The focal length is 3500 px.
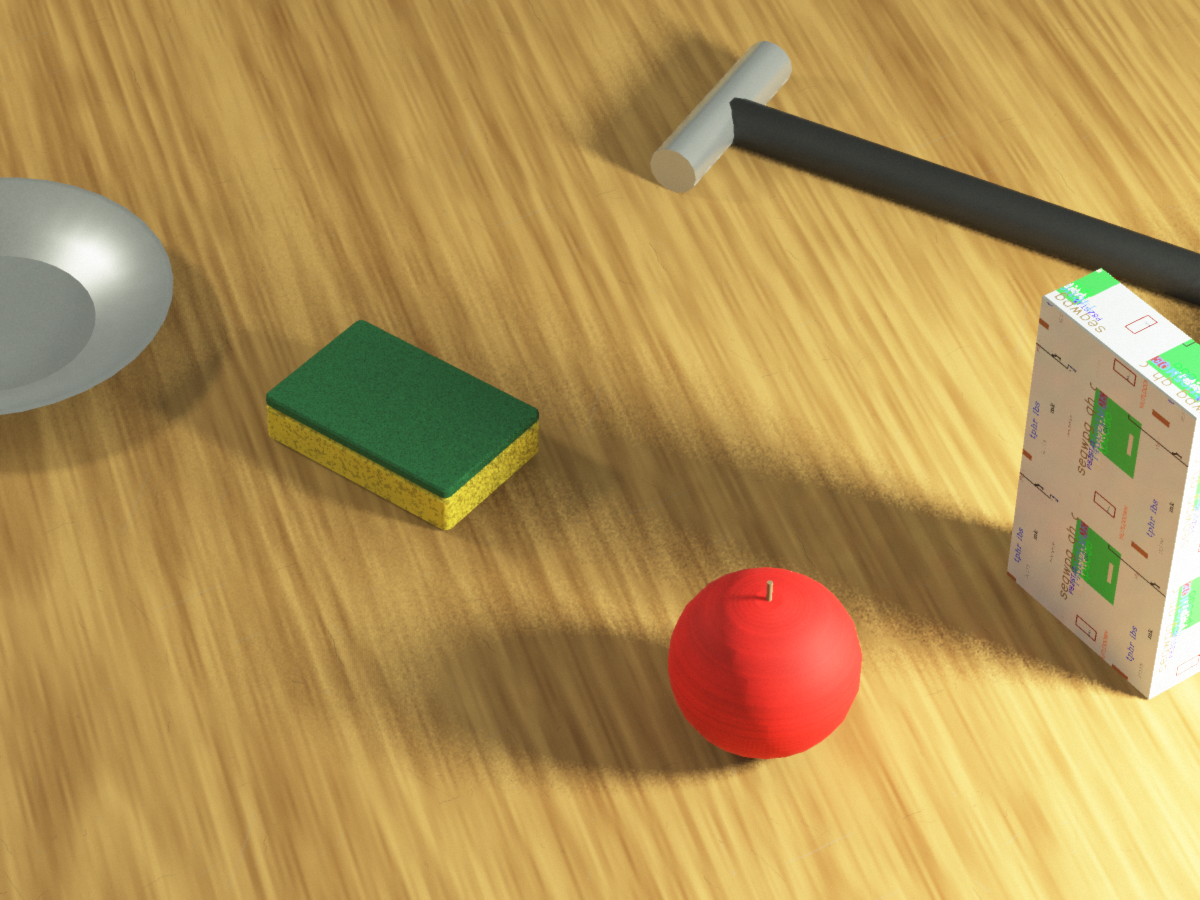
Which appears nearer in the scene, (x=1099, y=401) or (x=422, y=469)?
(x=1099, y=401)

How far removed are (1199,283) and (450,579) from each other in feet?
1.366

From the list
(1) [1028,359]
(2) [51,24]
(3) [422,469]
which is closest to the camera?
(3) [422,469]

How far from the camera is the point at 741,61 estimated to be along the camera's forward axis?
1869 mm

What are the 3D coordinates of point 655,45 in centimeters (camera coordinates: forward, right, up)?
(192.0, 3.0, 22.2)

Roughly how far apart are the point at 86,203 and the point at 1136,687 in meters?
0.592

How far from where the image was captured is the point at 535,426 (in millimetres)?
1660

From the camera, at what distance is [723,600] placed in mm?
1498

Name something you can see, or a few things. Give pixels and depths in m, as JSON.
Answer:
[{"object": "sponge", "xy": [403, 424], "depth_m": 1.648}, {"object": "box", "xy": [1113, 481], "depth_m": 1.514}]

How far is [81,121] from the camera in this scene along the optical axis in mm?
1863

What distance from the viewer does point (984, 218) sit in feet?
5.862

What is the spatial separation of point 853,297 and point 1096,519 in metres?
0.267

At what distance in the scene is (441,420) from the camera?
165.0cm

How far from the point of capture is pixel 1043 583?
1593 millimetres

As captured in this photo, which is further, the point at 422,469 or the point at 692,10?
the point at 692,10

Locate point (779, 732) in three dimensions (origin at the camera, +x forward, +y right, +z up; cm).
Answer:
(148.9, 7.6, -12.0)

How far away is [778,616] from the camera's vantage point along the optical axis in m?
1.487

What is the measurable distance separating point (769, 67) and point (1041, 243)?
0.189m
